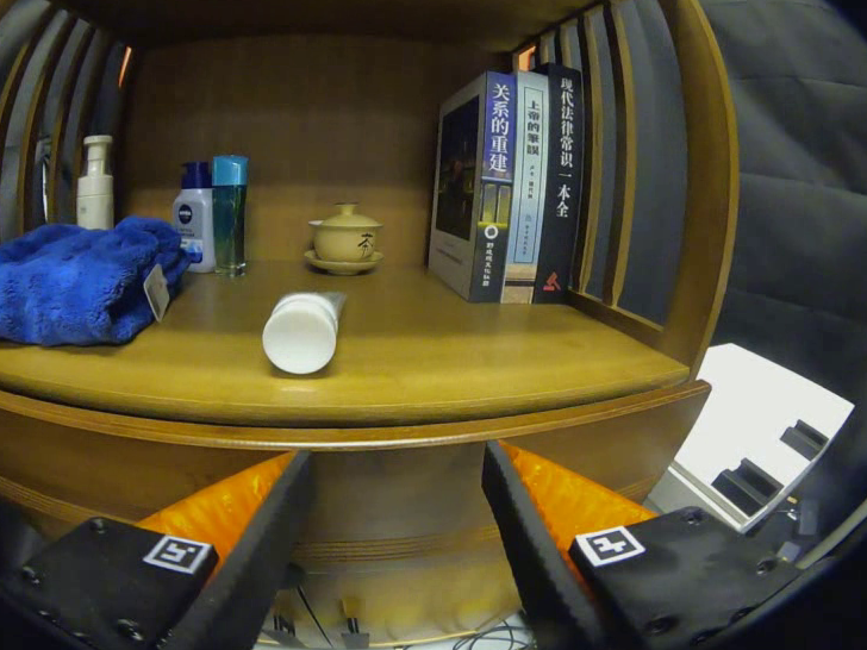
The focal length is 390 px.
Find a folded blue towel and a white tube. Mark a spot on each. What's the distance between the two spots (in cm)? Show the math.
Folded blue towel: pixel (63, 281), depth ≈ 16.9 cm
White tube: pixel (303, 330), depth ≈ 18.6 cm
Gap across the image ≈ 15.4 cm
Depth gap = 18.6 − 16.9 = 1.7 cm
Total distance = √(gap across the image² + depth gap²) = √(15.4² + 1.7²) = 15.5 cm
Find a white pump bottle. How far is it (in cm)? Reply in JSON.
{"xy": [97, 185], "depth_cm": 31.8}
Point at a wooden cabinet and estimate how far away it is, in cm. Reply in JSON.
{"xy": [700, 213], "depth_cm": 19.7}
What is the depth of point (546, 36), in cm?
34.6
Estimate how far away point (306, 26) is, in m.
0.375
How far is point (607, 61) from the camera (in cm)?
26.8
